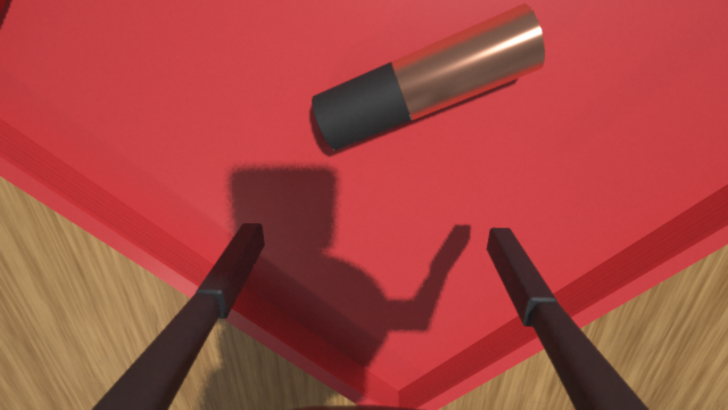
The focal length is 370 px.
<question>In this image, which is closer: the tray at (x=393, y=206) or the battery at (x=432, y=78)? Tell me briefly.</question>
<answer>The battery.</answer>
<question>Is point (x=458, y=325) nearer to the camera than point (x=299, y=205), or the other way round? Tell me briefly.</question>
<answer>The closer one is point (x=299, y=205).</answer>
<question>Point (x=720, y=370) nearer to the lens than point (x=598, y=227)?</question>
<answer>Nope.</answer>
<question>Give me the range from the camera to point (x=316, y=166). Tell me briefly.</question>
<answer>I'd say 135 millimetres.</answer>
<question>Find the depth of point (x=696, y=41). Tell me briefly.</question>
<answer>About 110 millimetres.</answer>
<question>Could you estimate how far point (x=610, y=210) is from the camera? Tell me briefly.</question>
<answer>About 137 millimetres.</answer>
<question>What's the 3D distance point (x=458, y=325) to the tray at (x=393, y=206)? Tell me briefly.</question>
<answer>Around 67 millimetres, point to point.</answer>
